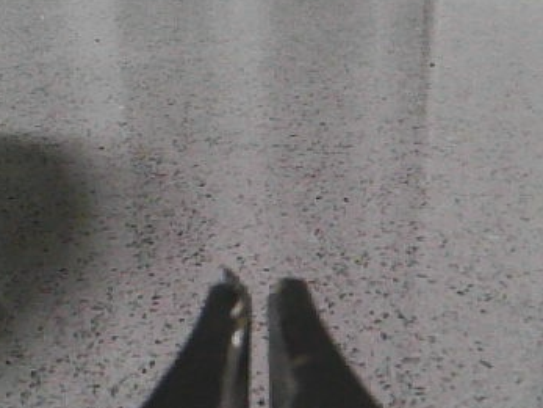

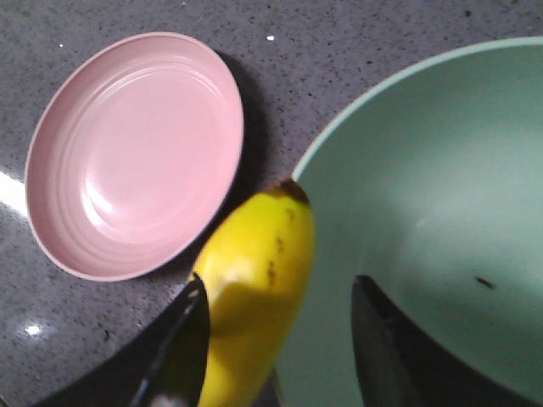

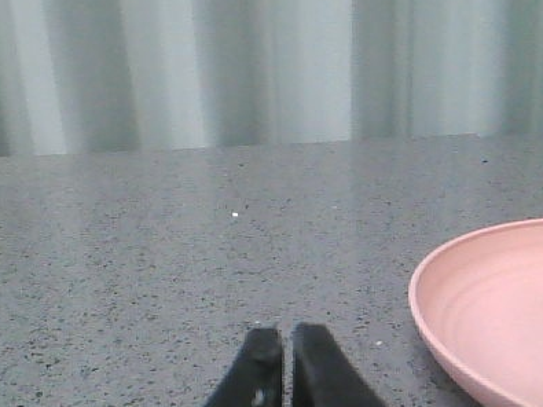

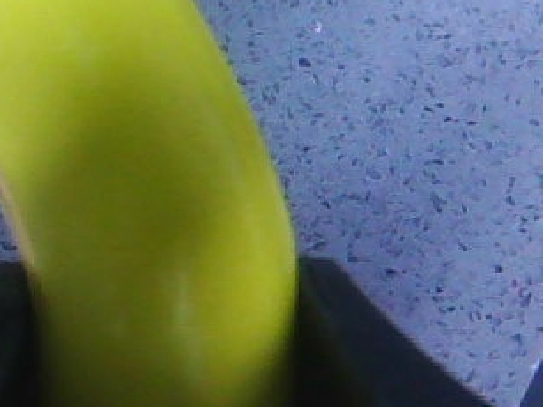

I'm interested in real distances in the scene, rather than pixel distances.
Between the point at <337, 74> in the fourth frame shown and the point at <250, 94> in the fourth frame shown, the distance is 25 mm.
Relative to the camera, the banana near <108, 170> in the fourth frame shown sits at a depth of 88 mm.
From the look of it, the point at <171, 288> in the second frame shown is 293 mm from the camera.
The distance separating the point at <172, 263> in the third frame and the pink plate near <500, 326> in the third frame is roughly 201 mm.
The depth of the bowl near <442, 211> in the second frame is 226 mm.
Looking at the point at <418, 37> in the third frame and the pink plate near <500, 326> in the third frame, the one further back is the point at <418, 37> in the third frame.
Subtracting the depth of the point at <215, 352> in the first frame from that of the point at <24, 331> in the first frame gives 161 mm.
